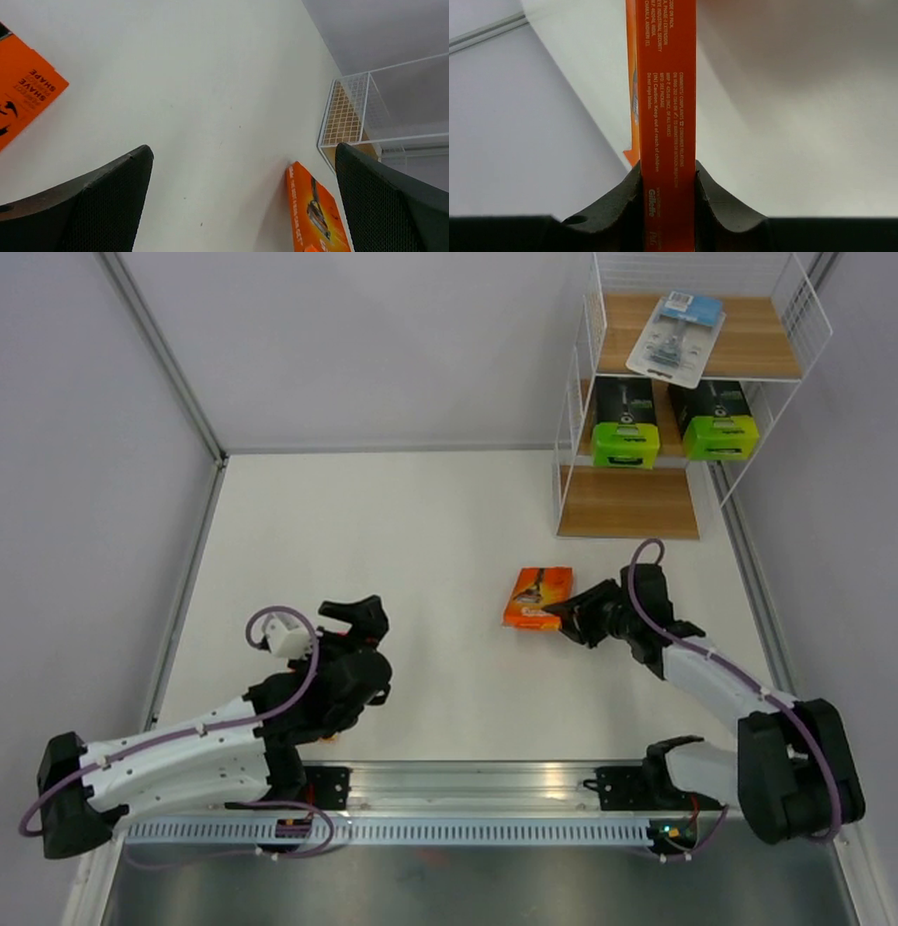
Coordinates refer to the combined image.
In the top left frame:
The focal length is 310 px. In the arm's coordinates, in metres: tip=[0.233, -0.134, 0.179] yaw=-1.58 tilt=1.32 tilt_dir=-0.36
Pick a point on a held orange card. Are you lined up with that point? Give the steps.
Held orange card: pixel (319, 227)
Where the gripper would land if lowered vertically: (72, 169)
Gap right in the picture ≈ 0.269 m
Gap up in the picture ≈ -0.059 m
Picture right, in the arm's axes = (cos(yaw), sin(yaw)) = (cos(-1.58), sin(-1.58)) = (-0.009, -1.000)
Picture up, in the arm's axes = (-sin(yaw), cos(yaw)) = (1.000, -0.009)
Move = gap right · picture right + gap up · picture up = 0.269 · (-0.009, -1.000) + (-0.059) · (1.000, -0.009) = (-0.061, -0.268) m
New position = tip + move = (0.233, -0.134) + (-0.061, -0.268) = (0.172, -0.402) m
Distance to move = √((-0.061)² + (-0.268)²) = 0.275 m
Lined up (within 0.02 m)? 0.275 ≥ 0.02, so no
